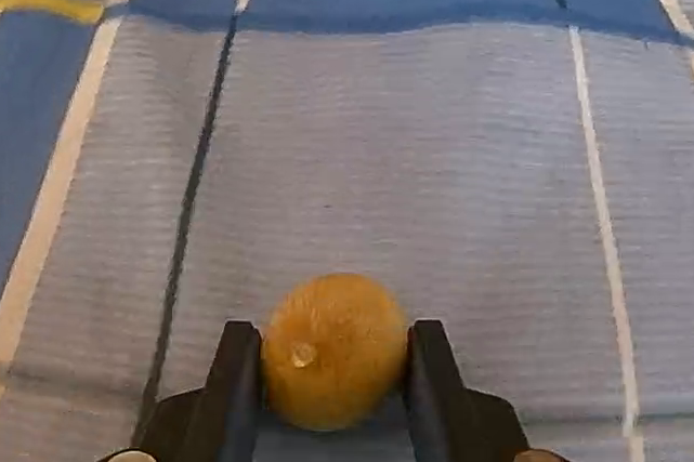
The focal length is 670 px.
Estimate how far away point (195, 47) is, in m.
0.173
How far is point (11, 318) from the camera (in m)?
0.129
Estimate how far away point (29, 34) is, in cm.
17.6
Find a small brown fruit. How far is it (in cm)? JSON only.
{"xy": [336, 338], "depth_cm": 10.6}
